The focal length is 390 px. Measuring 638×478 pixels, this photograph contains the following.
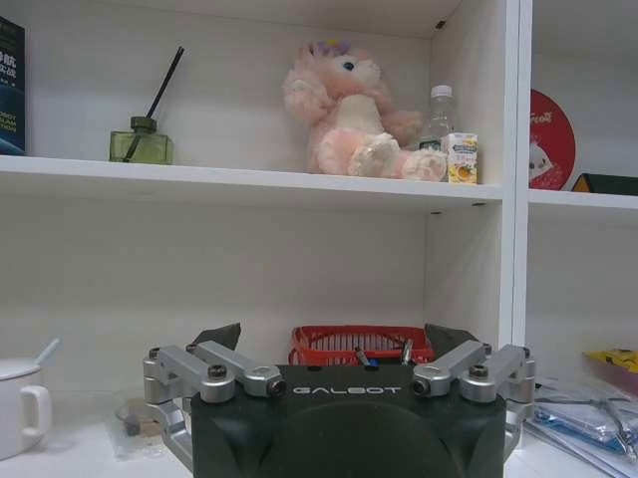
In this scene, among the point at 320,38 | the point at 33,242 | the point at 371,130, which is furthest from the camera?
the point at 320,38

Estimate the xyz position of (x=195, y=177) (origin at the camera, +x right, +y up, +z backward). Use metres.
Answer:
(-0.136, 0.075, -0.449)

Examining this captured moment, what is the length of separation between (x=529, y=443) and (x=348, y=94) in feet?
1.84

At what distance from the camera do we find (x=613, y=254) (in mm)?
795

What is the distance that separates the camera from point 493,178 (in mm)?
527

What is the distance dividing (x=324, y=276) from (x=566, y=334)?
510 millimetres

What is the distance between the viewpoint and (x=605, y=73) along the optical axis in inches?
31.46

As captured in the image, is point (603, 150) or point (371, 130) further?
point (603, 150)

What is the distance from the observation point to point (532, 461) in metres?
0.48

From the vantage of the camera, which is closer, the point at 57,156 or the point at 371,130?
the point at 371,130

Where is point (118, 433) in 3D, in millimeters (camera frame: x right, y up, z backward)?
(-249, -243, -491)

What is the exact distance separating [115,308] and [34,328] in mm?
130

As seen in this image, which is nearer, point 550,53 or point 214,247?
point 214,247

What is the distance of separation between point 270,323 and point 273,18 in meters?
0.54

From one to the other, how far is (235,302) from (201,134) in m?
0.30

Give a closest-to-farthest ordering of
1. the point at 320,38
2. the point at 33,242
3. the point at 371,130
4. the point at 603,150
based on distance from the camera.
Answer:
the point at 371,130
the point at 33,242
the point at 320,38
the point at 603,150

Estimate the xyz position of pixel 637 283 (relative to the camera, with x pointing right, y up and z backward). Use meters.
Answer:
(0.671, -0.085, -0.802)

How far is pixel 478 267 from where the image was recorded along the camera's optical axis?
1.823 feet

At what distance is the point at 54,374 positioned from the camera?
2.100 ft

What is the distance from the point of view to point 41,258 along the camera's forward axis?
64.2 centimetres

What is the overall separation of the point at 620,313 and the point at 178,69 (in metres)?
0.98

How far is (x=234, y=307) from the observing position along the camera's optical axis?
68.6 centimetres

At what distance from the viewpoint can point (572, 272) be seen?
0.78 m
